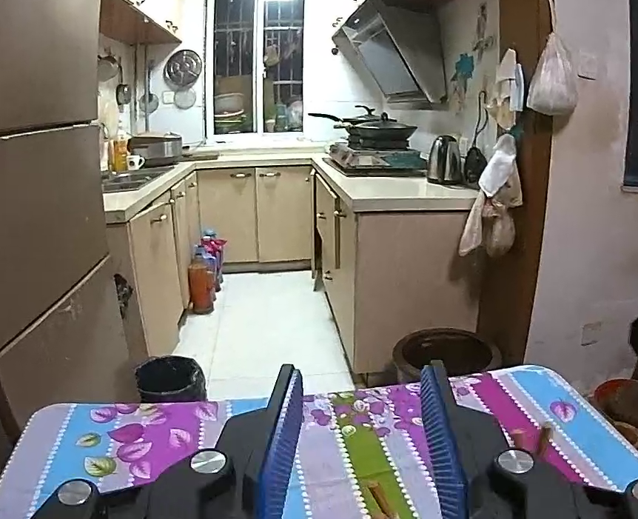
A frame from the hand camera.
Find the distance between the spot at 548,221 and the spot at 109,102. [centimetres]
About 253.3 centimetres
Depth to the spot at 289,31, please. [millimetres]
About 3200 millimetres
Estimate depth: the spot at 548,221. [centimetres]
About 135.0 centimetres
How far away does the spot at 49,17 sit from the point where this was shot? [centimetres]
About 71.1 centimetres
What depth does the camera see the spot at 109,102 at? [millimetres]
About 2536 millimetres
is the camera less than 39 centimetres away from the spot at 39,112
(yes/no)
No
